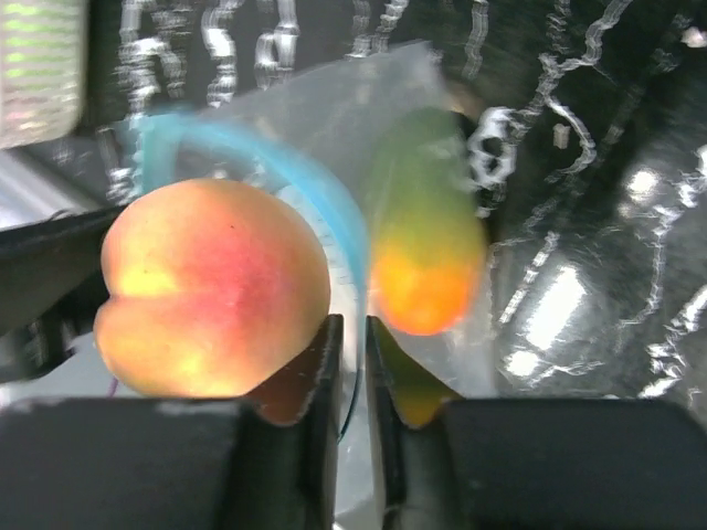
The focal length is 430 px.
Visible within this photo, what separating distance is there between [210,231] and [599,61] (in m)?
0.20

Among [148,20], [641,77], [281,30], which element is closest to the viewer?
[641,77]

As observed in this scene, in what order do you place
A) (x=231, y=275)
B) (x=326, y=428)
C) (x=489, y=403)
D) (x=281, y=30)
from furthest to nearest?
(x=281, y=30), (x=231, y=275), (x=326, y=428), (x=489, y=403)

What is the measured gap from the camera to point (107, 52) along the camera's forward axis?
1.246 ft

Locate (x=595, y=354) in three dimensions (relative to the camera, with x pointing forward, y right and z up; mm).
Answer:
(245, 136, -49)

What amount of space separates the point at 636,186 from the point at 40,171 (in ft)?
1.83

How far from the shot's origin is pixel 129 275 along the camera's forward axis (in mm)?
116

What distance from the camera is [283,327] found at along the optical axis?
11.9 centimetres

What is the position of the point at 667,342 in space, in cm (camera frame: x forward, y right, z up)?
(22.6, 16.4, -3.9)

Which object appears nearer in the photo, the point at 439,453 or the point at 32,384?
the point at 439,453

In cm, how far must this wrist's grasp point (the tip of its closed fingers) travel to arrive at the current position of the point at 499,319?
14.9

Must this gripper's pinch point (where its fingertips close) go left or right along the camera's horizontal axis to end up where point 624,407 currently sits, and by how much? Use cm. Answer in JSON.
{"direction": "right", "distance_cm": 2.3}

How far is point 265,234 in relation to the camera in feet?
0.40

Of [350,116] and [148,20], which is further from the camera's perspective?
[148,20]

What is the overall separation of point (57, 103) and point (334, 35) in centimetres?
28.0

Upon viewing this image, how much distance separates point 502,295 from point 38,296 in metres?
0.23

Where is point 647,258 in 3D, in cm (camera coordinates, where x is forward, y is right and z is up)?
(22.1, 15.0, 0.6)

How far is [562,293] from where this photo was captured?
24.6cm

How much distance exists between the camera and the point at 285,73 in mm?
297

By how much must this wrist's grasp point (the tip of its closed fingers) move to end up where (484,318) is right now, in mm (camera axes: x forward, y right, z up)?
(123, 81, -11)

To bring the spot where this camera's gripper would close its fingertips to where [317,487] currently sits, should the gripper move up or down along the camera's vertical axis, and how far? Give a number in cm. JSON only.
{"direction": "down", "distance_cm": 1.7}

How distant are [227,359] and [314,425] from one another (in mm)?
50

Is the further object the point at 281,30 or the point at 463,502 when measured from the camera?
the point at 281,30

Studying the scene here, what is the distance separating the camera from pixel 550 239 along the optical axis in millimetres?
242

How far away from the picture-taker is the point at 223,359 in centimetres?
11.2

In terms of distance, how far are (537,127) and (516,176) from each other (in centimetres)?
2.7

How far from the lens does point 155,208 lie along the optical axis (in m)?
0.12
